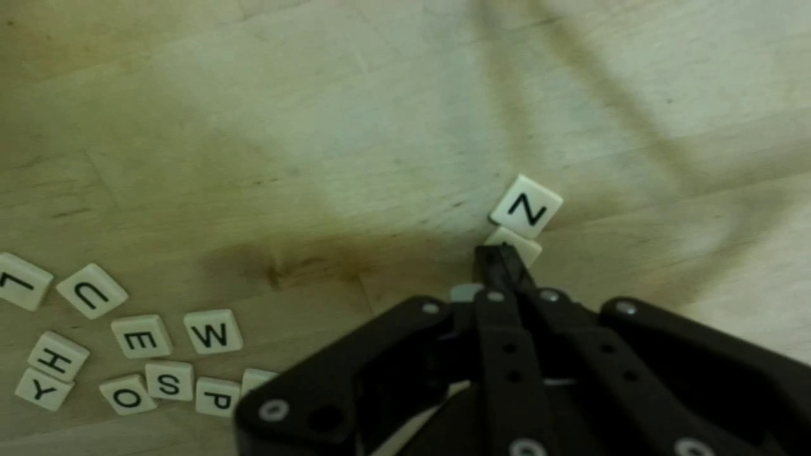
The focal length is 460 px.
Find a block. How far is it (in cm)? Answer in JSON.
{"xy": [89, 289], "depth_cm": 17.6}
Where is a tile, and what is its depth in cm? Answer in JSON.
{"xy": [57, 356], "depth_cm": 19.2}
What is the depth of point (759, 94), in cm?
14.8
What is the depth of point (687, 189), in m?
0.163
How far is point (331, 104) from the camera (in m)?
0.149
